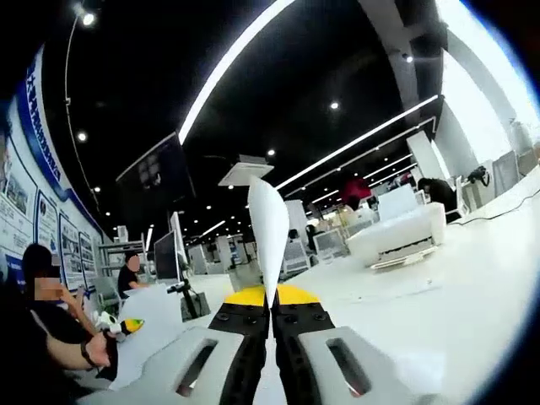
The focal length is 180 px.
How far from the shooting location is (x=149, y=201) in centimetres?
77.8

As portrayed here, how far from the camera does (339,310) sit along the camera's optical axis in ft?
1.183

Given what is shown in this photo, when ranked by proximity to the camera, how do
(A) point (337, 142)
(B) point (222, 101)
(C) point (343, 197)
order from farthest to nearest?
(A) point (337, 142)
(C) point (343, 197)
(B) point (222, 101)

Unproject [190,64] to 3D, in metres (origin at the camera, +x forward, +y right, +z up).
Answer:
(1.372, -0.902, 1.578)

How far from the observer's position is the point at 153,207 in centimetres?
77.8

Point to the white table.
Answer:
[460, 287]

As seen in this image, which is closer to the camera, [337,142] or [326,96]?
[326,96]

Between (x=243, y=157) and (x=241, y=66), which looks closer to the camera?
(x=241, y=66)

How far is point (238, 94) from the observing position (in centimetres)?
205.0

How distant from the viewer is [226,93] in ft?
6.496

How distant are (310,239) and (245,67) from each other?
2742 mm

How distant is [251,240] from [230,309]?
16.568 feet

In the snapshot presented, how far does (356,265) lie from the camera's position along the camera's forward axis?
0.732 m

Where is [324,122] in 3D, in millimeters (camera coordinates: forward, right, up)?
(3026, 1024, 1570)

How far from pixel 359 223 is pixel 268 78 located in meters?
2.381

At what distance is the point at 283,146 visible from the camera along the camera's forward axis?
3.494 metres

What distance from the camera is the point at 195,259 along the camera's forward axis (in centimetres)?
368.5

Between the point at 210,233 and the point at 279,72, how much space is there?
4850 mm
